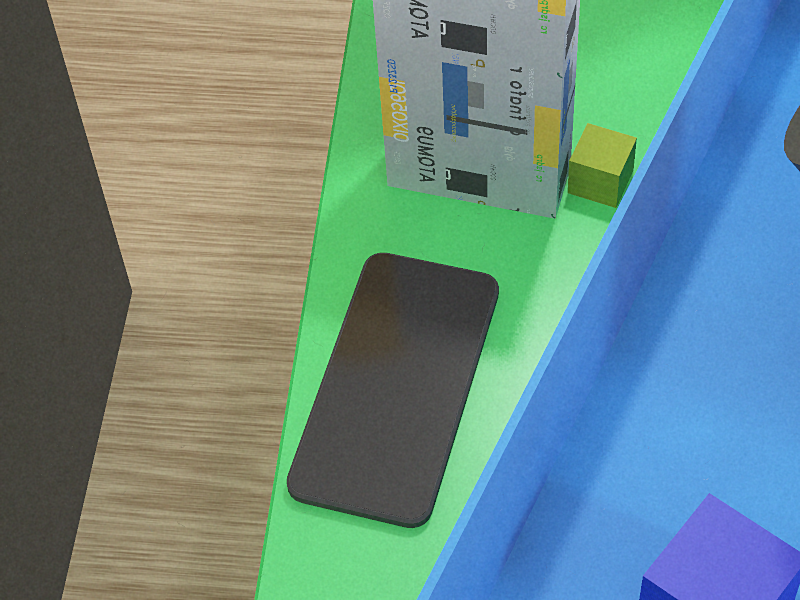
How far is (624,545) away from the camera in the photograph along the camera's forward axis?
0.88 meters

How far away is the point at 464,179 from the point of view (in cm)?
99.2

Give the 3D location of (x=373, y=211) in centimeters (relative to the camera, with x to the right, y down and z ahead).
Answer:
(-1.5, -5.0, 100.8)

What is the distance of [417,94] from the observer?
943 millimetres

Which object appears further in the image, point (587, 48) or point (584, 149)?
point (587, 48)

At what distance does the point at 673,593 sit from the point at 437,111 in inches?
11.56

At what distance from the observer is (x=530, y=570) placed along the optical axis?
0.87 metres

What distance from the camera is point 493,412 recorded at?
0.93m

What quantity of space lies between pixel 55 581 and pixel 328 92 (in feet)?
2.34

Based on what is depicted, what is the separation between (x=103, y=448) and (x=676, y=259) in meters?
1.05

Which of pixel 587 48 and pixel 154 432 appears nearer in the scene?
pixel 587 48

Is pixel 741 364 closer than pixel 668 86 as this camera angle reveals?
Yes

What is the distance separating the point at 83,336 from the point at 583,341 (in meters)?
1.04

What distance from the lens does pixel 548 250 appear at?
98.7 centimetres

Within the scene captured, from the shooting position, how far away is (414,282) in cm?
96.8

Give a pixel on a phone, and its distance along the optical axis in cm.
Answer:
[394, 390], 93.0 cm

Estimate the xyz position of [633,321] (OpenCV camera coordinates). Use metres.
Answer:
(0.125, 0.012, 0.954)

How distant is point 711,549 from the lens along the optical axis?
0.82 m
